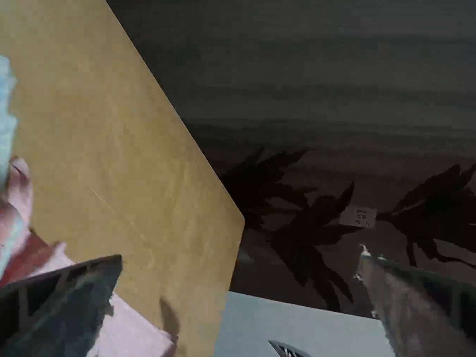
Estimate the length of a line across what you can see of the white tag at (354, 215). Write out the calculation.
Real size ≈ 12.0 cm
Edges: (341, 213), (375, 219)
Size in the image = √((375 - 341)² + (219 - 213)²) = 35 px
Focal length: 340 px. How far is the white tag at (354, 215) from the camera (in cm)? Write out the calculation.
Depth = focal length × real size / size in the image = 340 × 12.0 / 35 = 116.6 cm
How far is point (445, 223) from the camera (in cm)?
109.9
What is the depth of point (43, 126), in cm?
24.5
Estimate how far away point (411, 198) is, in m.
1.18
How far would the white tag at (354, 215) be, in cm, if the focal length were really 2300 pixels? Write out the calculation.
Depth = focal length × real size / size in the image = 2300 × 12.0 / 35 = 788.6 cm
